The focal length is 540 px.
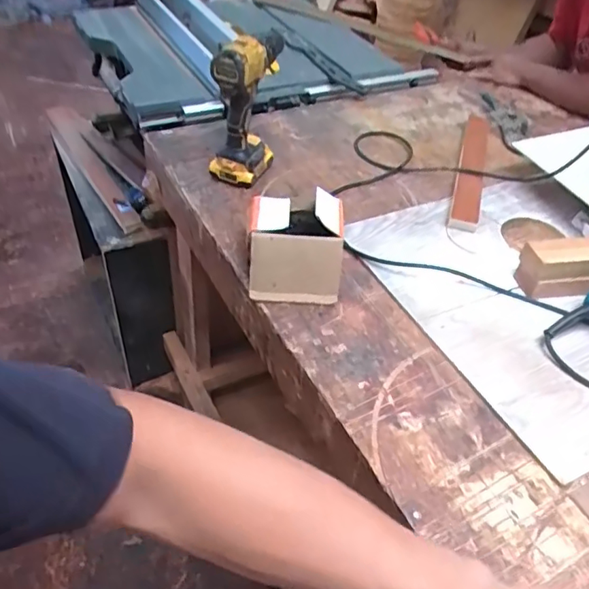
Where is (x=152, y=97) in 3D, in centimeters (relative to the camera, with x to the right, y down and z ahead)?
(-49.4, -68.6, 189.3)

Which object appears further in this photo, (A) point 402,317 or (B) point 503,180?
(B) point 503,180

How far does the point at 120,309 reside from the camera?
1.419 metres

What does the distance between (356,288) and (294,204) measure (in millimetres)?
159

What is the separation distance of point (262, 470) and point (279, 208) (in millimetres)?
496

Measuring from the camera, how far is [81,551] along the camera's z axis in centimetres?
132.5

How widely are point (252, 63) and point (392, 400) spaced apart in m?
0.526

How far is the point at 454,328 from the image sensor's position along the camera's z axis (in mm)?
735

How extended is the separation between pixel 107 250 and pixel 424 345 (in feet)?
2.770

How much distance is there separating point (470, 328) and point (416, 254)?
168 mm

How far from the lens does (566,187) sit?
35.83 inches

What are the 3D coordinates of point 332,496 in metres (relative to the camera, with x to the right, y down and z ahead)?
(0.024, 0.124, 0.333)

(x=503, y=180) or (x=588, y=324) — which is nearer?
(x=588, y=324)

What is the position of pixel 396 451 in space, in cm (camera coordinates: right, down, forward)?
(11.1, 17.1, 59.0)

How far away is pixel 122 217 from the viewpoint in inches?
50.35

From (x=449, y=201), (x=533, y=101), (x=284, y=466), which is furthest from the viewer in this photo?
(x=533, y=101)

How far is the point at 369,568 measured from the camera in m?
0.314

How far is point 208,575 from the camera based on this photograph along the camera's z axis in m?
1.326

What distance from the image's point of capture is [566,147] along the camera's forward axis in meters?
1.002

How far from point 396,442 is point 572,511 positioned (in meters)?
0.189

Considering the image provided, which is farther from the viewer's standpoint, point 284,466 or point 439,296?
point 439,296

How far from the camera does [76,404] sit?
28.2 cm

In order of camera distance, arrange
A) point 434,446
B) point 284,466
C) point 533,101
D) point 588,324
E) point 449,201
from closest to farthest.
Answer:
point 284,466
point 434,446
point 588,324
point 449,201
point 533,101
